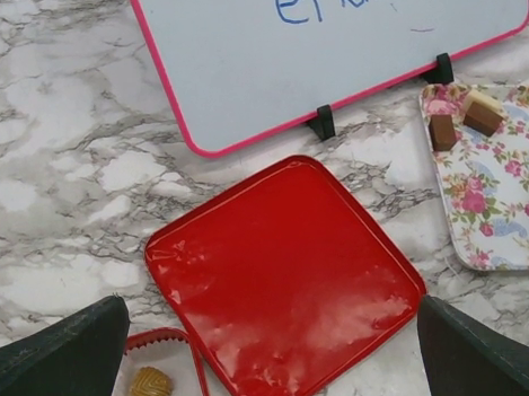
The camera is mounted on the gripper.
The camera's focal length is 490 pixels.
Keeping the gripper fixed, to line up with it the flower-patterned tray @ (x=497, y=170) would have to be pushed in this view to the left.
Since the red lid @ (x=291, y=287) won't move, the flower-patterned tray @ (x=497, y=170) must go to the left in the image to meet it.
Looking at the image, the flower-patterned tray @ (x=497, y=170) is positioned relative to the red lid @ (x=291, y=287) in this vertical direction: up.
